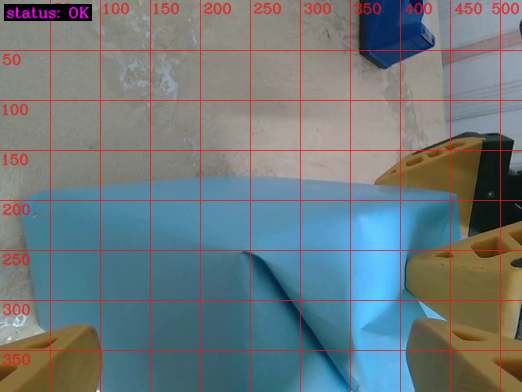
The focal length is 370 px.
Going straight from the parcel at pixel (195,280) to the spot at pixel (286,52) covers 290 millimetres.
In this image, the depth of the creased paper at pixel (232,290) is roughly 86 millimetres.
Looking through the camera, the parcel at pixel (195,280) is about 95 millimetres away.
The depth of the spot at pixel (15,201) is 177 millimetres.
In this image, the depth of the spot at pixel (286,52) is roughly 338 millimetres.
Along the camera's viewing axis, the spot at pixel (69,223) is 142 millimetres out.
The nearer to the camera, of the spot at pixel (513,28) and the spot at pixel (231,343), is the spot at pixel (231,343).
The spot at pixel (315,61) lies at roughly 372 millimetres from the camera.
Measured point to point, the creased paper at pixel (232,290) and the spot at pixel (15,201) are 149 millimetres apart.
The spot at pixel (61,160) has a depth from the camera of 194 millimetres.
